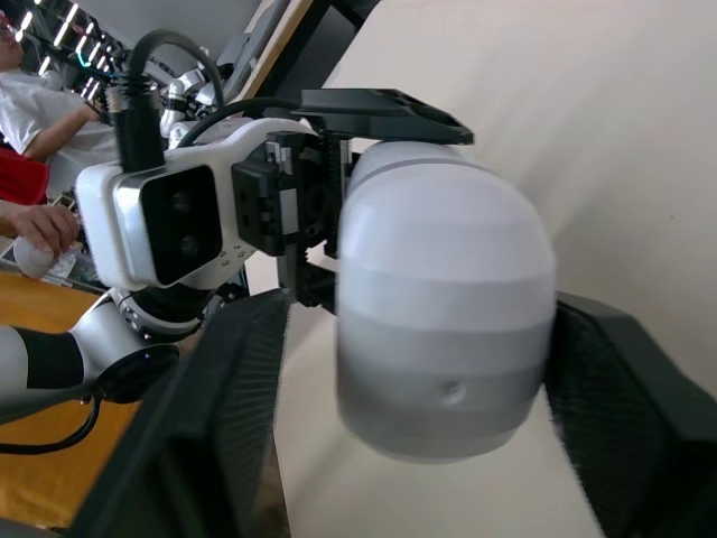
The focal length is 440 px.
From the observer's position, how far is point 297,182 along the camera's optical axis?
18.1 centimetres

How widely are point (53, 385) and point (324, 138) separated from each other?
11.43 inches

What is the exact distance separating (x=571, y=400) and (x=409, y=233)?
0.042 metres

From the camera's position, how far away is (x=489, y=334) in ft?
0.251

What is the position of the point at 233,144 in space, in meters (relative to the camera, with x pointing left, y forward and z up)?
(0.055, 0.186, 0.053)

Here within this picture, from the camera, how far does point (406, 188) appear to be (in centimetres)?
8.6

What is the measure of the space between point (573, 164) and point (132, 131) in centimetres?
21.8

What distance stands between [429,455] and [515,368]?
25 millimetres

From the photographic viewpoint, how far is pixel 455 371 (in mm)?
78

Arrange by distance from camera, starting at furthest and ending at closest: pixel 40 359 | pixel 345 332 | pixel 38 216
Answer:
1. pixel 38 216
2. pixel 40 359
3. pixel 345 332

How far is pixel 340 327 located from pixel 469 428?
3.2 cm

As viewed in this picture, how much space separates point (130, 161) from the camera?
0.514ft

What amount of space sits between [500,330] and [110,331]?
1.070 feet

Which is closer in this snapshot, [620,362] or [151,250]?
[620,362]

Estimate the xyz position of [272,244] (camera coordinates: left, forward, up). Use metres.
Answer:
(0.038, 0.184, 0.010)

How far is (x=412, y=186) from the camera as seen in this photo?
86 mm

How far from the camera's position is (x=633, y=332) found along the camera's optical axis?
0.070 metres

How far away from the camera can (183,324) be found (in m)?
0.319

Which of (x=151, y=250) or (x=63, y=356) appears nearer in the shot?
(x=151, y=250)

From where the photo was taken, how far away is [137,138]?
6.16 inches

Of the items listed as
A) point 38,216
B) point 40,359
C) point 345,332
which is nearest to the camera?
point 345,332

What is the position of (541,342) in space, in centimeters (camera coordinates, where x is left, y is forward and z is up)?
(-3.3, 8.1, -1.4)
